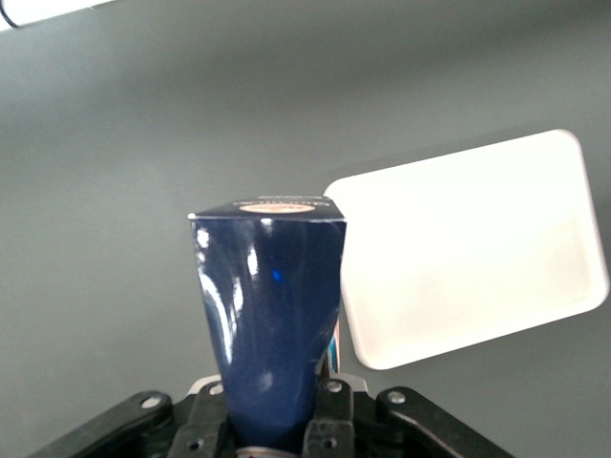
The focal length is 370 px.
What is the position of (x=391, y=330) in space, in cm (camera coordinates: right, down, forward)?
(11.5, 13.3, 51.1)

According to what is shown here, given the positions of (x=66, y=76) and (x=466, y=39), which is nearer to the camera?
(x=66, y=76)

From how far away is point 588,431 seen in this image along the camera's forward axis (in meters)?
0.545

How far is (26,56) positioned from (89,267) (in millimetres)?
272

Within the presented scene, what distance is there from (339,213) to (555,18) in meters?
0.627

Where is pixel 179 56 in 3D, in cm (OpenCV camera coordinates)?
(-16.8, -23.0, 47.7)

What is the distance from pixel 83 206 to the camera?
0.467m

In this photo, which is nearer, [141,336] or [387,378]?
[141,336]

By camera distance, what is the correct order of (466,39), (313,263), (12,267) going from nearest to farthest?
(313,263)
(12,267)
(466,39)

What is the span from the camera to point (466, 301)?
522 millimetres

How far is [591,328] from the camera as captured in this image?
54.2 cm

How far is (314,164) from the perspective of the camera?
1.633 ft

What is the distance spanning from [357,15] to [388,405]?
52.7cm

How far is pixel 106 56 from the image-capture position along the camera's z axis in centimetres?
46.8

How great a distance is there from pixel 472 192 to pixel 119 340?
515mm

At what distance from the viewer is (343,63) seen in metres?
0.499

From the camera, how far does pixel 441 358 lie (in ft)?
1.708
